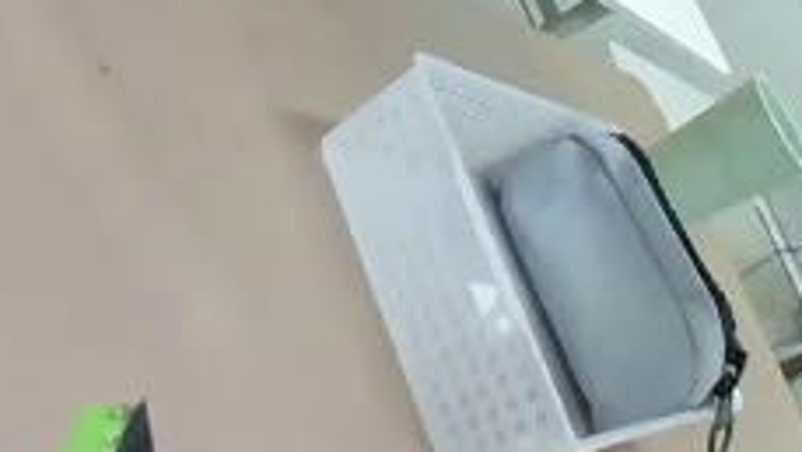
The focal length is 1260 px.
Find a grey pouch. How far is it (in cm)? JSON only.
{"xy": [628, 299], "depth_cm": 76.0}
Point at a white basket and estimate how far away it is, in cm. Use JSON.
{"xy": [411, 159], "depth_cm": 63.1}
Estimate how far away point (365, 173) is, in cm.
64.7
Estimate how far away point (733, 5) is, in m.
3.934
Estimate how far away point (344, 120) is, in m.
0.655
